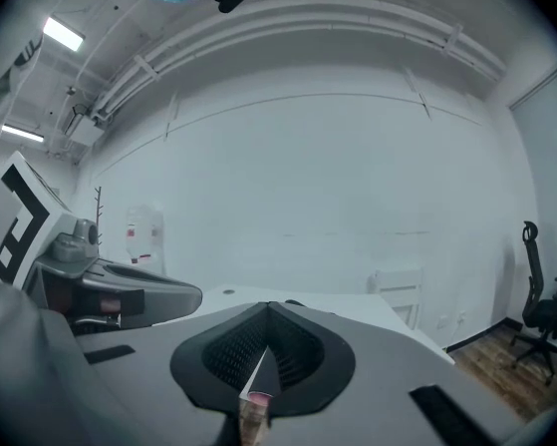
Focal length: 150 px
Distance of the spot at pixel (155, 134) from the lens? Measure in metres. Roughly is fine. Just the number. 1.23
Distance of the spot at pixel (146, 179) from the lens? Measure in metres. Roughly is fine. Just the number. 1.19
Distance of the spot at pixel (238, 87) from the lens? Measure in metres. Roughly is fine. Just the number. 1.10
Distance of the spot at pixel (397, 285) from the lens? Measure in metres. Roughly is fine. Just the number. 0.74
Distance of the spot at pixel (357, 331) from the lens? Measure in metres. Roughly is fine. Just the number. 0.06
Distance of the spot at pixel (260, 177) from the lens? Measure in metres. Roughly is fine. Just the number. 0.99
